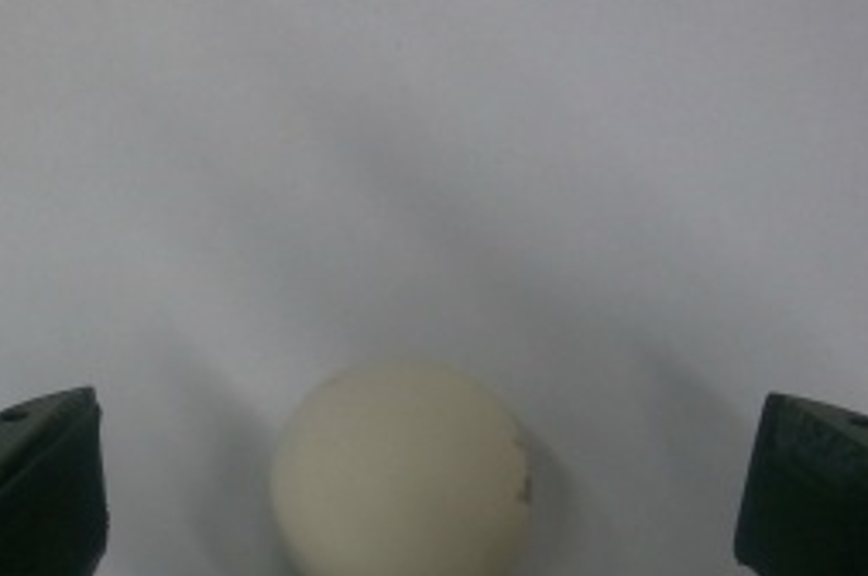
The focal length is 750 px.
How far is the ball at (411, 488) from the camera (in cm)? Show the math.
True span ≈ 3.9 cm
Endpoints: (272, 488), (533, 488)
Span in pixels = 533 - 272 = 261 px
Depth = focal length · true span / span in pixels = 750 · 3.9 / 261 = 11.2 cm
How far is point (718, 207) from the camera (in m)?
0.153
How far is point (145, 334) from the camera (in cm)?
14.6
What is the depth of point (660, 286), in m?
0.149
